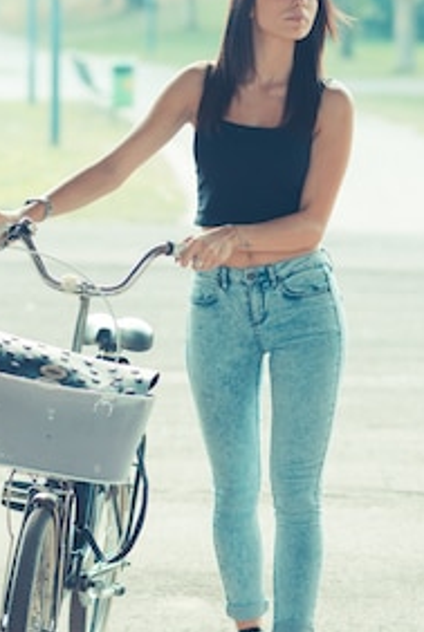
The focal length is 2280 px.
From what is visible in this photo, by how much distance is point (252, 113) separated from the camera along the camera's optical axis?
5.61 meters

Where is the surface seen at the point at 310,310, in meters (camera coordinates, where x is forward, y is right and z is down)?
(5.57, 0.24, -0.01)

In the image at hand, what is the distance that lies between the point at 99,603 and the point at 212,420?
2.12 feet

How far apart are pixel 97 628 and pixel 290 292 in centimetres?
112

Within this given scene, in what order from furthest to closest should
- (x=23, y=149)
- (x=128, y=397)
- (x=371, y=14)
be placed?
(x=371, y=14) > (x=23, y=149) > (x=128, y=397)

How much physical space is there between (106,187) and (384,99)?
97.3 feet

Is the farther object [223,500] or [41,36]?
[41,36]

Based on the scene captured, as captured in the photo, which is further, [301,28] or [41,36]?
[41,36]

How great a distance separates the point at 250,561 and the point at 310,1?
142cm

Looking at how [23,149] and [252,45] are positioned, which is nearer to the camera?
[252,45]

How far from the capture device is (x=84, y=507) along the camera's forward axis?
5585mm

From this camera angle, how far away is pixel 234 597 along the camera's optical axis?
5829 millimetres

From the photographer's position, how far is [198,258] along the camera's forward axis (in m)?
5.24

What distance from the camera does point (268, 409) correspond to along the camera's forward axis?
9953 millimetres

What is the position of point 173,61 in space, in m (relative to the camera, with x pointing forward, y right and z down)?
(47.44, -0.79, -5.31)

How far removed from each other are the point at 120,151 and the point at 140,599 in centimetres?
164

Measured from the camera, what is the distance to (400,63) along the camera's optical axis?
144 ft

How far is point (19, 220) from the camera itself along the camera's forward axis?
5.46 m

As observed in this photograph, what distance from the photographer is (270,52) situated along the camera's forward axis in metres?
5.61

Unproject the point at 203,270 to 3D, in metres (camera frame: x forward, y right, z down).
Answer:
(5.37, -0.02, -0.11)

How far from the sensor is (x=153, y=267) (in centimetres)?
1476

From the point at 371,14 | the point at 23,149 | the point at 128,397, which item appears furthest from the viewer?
the point at 371,14

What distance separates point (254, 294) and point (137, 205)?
13008 mm
